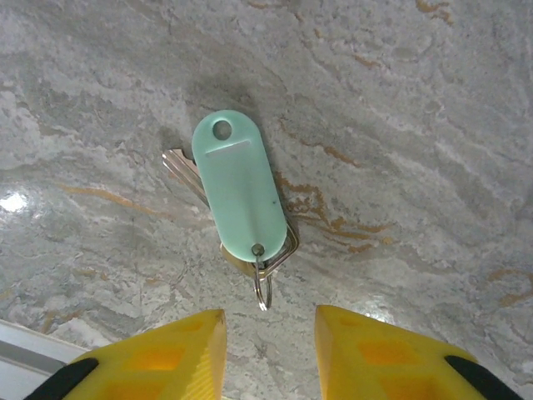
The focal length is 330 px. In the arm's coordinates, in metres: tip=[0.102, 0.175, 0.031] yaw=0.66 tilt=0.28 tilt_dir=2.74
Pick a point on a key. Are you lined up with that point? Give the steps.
Key: at (186, 172)
Spot straight below the gripper: (279, 290)
Offset right in the picture ≈ -0.030 m
Offset up in the picture ≈ 0.042 m
Picture right, in the arm's axes = (cos(yaw), sin(yaw)) = (cos(0.66), sin(0.66)) = (0.790, 0.613)
Picture up, in the arm's axes = (-sin(yaw), cos(yaw)) = (-0.613, 0.790)
Move = offset right × picture right + offset up × picture up = -0.030 × (0.790, 0.613) + 0.042 × (-0.613, 0.790) = (-0.049, 0.015) m
Target = tip + move = (0.102, 0.175) + (-0.049, 0.015) = (0.053, 0.190) m
Length of the move = √((-0.049)² + 0.015²) = 0.051 m
Lined up (within 0.02 m)? 0.051 ≥ 0.02, so no
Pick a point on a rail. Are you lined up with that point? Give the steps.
Rail: at (21, 351)
Spot straight below the gripper: (279, 290)
Offset right in the picture ≈ -0.109 m
Offset up in the picture ≈ -0.033 m
Picture right, in the arm's axes = (cos(yaw), sin(yaw)) = (cos(0.66), sin(0.66)) = (0.790, 0.613)
Picture up, in the arm's axes = (-sin(yaw), cos(yaw)) = (-0.613, 0.790)
Move = offset right × picture right + offset up × picture up = -0.109 × (0.790, 0.613) + (-0.033) × (-0.613, 0.790) = (-0.066, -0.093) m
Target = tip + move = (0.102, 0.175) + (-0.066, -0.093) = (0.036, 0.082) m
Length of the move = √((-0.066)² + (-0.093)²) = 0.114 m
Lined up (within 0.02 m)? 0.114 ≥ 0.02, so no
